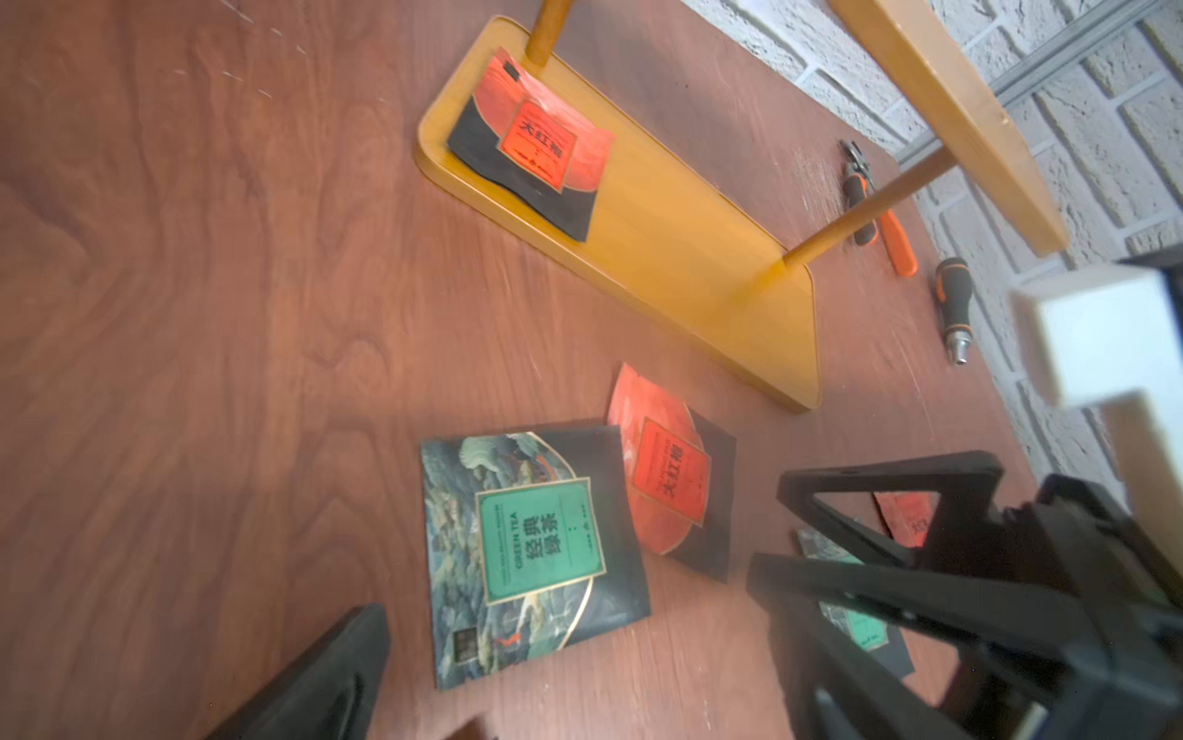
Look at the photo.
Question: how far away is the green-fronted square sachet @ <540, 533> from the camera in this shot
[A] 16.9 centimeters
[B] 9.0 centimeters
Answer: A

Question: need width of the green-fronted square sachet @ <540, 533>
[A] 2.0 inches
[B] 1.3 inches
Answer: A

